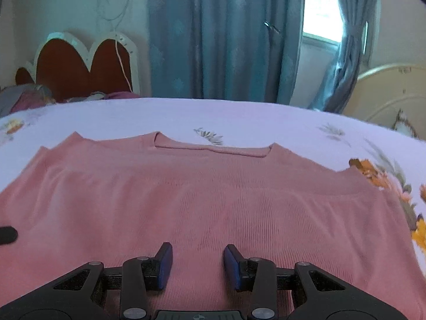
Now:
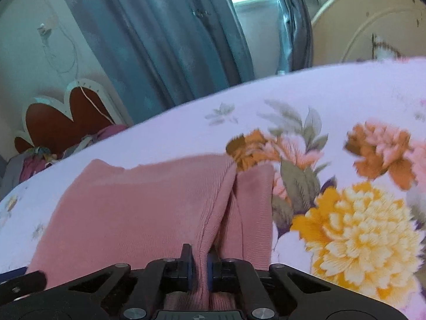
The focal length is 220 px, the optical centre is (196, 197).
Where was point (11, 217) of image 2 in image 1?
[13, 141]
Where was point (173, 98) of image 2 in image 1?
[205, 90]
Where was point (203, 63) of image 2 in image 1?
[249, 71]
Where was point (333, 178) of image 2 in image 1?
[421, 214]
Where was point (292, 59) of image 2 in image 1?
[329, 103]
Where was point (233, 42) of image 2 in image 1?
[286, 65]
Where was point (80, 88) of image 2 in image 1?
[114, 41]
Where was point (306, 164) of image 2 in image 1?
[405, 200]
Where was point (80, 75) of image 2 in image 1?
[120, 29]
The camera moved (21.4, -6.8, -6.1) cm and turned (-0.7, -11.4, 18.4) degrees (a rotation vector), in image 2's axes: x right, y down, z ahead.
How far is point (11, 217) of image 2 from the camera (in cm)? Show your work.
In image 1: (13, 141)
Lens distortion: too large to triangulate
Depth: about 49.3 cm
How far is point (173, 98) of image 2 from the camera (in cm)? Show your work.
In image 1: (205, 90)
Lens distortion: too large to triangulate
Depth: about 120.7 cm
